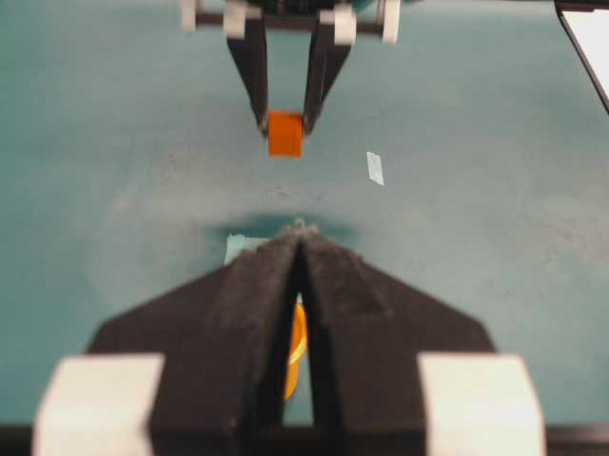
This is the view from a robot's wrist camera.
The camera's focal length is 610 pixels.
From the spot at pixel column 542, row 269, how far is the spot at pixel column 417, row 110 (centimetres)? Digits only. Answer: 19.7
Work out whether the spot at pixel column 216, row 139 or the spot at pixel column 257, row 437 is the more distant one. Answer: spot at pixel column 216, row 139
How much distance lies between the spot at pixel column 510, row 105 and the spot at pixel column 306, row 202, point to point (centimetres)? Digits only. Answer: 24.0
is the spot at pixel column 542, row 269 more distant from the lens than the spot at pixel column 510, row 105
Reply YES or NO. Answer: NO.
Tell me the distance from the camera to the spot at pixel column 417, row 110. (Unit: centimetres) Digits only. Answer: 56.5
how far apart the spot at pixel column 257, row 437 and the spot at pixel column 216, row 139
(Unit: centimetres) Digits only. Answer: 47.7
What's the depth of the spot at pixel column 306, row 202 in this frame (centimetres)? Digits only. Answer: 47.8
